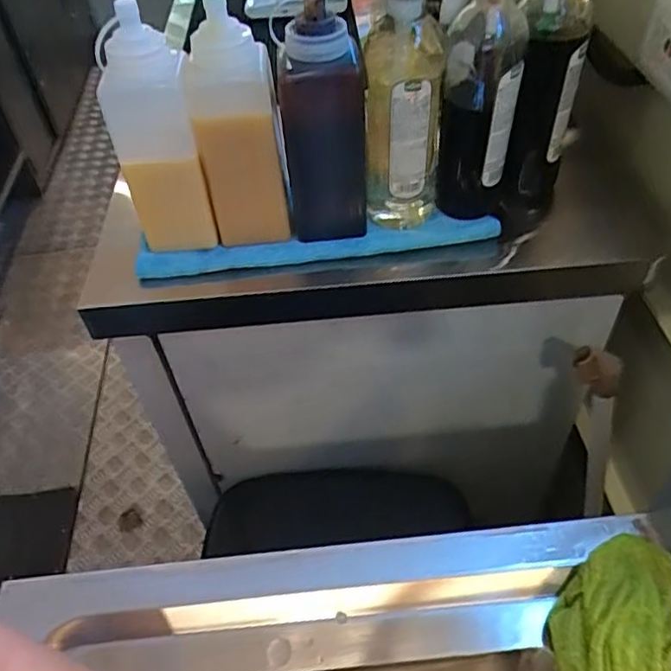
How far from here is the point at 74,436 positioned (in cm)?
149.3

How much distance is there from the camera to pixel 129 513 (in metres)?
1.34

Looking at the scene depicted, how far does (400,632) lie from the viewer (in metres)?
0.41

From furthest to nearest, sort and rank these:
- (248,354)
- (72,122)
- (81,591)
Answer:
(72,122) → (248,354) → (81,591)

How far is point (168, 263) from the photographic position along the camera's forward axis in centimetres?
65.5

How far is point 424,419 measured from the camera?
0.84 metres

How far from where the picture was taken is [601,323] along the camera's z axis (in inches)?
27.22

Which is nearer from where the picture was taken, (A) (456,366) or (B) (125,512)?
(A) (456,366)

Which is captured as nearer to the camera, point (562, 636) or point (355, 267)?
point (562, 636)

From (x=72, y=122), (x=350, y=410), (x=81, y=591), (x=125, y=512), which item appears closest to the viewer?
(x=81, y=591)

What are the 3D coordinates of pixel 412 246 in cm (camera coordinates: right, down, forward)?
(8.1, -9.3, 64.5)

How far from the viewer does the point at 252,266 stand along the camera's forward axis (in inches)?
25.50

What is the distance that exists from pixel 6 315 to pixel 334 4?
1272 millimetres

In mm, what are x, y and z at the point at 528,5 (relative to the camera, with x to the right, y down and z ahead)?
(185, -316, 586)

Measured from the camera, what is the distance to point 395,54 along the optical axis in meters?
0.56

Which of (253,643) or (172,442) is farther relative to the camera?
(172,442)

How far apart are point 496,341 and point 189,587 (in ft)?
1.44

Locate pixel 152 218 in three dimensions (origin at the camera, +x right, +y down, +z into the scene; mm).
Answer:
(-206, -132, 685)

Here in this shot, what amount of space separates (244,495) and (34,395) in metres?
0.93

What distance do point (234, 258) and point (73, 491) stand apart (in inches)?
39.17

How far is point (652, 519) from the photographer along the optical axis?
43.7 cm

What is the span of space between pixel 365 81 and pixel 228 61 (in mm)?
126

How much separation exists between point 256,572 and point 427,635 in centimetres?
12.2
